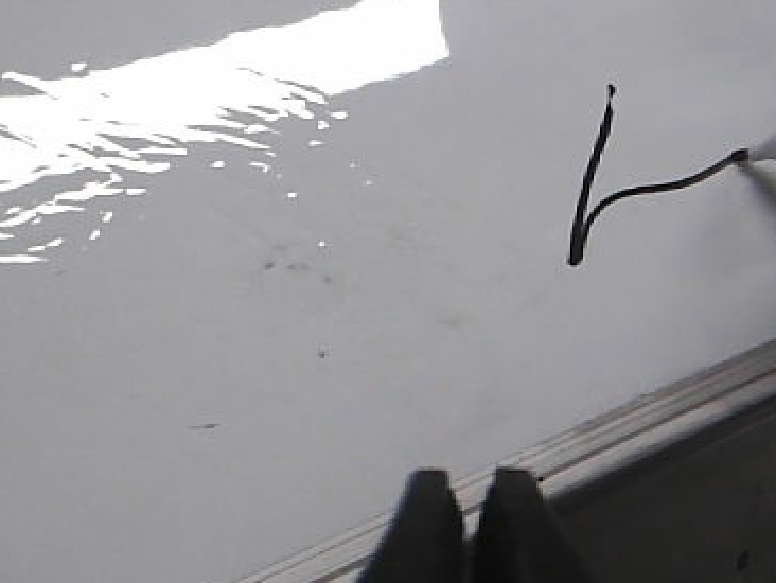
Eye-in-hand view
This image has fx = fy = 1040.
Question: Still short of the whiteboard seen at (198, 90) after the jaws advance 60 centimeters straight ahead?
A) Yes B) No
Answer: B) No

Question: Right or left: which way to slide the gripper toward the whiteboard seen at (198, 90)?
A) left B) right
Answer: A) left

